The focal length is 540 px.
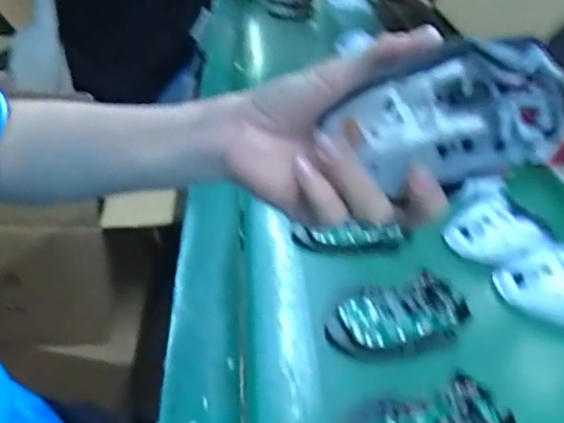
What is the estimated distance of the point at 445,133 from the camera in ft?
0.89

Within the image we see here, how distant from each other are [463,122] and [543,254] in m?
0.26

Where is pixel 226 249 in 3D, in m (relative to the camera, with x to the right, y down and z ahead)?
(-0.049, 0.034, 0.467)

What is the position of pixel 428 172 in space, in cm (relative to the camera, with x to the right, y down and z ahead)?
(7.1, -1.9, 26.0)

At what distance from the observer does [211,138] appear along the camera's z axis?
0.29m

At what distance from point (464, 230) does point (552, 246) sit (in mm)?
75

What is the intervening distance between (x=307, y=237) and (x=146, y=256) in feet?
2.06

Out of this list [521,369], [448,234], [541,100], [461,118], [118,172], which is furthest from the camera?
[448,234]

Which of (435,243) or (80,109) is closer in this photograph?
(80,109)

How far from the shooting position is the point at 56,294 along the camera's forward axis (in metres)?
0.74

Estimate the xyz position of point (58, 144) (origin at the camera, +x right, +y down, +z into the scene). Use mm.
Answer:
(-150, -45, 360)

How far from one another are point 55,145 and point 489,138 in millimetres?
272

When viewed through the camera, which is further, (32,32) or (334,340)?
(32,32)

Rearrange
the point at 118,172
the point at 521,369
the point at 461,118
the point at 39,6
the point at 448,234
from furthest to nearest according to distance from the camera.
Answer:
the point at 39,6 → the point at 448,234 → the point at 521,369 → the point at 118,172 → the point at 461,118

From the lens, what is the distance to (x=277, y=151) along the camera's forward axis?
27.8 cm

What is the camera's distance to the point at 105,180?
345 mm

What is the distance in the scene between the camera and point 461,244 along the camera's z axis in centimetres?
49.9

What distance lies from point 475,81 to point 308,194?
0.308 ft

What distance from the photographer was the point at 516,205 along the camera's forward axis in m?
0.58

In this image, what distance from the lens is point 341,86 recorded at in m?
0.26

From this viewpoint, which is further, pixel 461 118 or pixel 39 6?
pixel 39 6

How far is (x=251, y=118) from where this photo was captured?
0.28m
